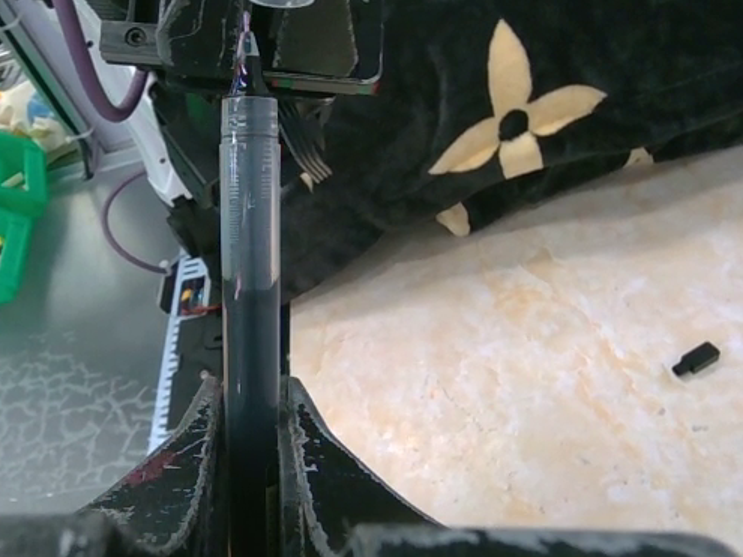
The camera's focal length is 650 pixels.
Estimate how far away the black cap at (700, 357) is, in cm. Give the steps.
Physical span ≈ 3.8 cm
Edges: (674, 374), (717, 347)
Span in the image = √((717 − 674)² + (374 − 347)²) = 51 px
Depth = focal length × physical span ÷ span in the image = 650 × 3.8 ÷ 51 = 48.4 cm
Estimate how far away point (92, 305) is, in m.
0.757
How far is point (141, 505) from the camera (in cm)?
7.7
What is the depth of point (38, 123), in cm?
91.9
